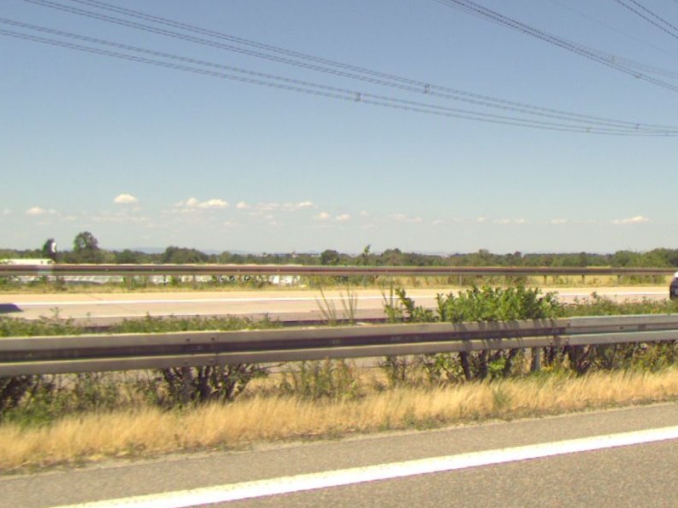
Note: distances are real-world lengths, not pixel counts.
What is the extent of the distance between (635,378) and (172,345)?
196 inches

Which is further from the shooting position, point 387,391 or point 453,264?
point 453,264

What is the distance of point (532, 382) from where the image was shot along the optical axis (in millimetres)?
8264

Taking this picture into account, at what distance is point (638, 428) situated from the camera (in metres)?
6.62

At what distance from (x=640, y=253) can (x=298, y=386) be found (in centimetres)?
3345

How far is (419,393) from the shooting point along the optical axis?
776 centimetres

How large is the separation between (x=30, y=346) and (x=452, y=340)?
394cm

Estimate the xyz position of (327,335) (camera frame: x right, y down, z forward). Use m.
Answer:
(-0.09, 0.75, 7.94)

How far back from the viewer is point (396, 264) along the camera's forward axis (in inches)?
1153

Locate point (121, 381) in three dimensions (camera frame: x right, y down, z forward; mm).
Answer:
(-1852, 1055, 7374)

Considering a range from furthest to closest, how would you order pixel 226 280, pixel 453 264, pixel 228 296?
1. pixel 453 264
2. pixel 226 280
3. pixel 228 296

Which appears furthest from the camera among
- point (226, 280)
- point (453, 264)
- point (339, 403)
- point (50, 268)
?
point (453, 264)

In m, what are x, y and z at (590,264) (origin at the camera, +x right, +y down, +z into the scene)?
(10.26, 0.42, 33.32)

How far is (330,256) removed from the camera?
105 ft

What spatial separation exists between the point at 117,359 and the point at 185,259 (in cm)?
1924

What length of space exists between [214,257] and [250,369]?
19.0 m

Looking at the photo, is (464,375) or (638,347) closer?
(464,375)

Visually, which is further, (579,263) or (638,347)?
(579,263)

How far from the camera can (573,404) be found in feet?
25.7

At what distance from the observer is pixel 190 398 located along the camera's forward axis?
23.3 ft

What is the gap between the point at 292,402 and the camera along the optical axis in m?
7.27

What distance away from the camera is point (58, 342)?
6.83 metres

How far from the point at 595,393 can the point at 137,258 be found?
19049 mm
